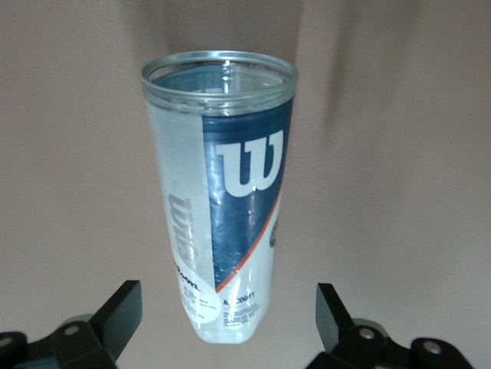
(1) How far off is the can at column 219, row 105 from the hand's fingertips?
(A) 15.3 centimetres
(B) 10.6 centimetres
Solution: (B) 10.6 centimetres
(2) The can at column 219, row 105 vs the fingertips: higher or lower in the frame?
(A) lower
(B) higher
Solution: (B) higher
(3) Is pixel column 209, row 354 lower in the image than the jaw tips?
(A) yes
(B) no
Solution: (A) yes
